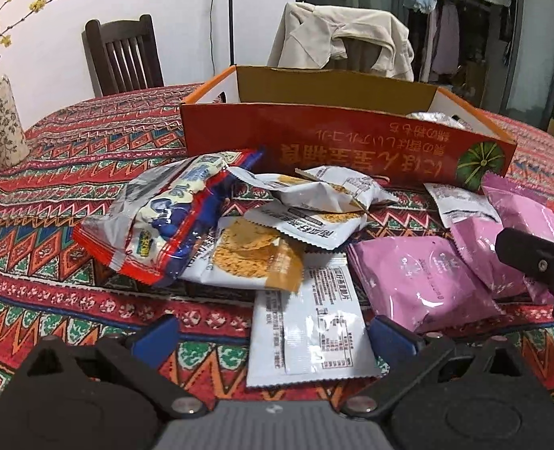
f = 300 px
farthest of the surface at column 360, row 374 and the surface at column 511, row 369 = The surface at column 360, row 374
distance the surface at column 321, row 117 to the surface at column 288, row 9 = 101.6 cm
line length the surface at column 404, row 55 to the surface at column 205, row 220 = 116.3 cm
